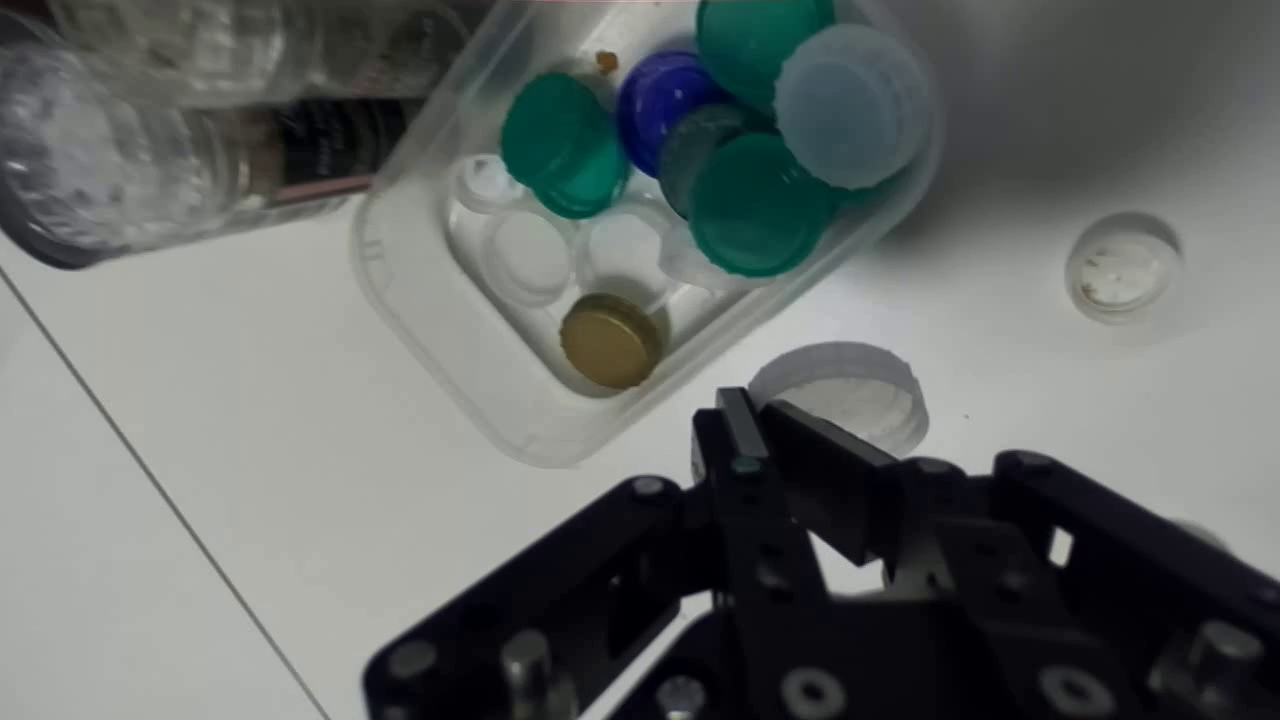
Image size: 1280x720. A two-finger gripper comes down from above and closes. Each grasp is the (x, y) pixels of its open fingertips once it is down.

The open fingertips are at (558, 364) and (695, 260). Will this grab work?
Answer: No

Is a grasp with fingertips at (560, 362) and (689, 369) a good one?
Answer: No

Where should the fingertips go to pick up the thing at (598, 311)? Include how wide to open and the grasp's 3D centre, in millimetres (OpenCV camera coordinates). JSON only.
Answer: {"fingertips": [[556, 331], [686, 335]], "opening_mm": 55, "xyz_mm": [-4, -10, 265]}

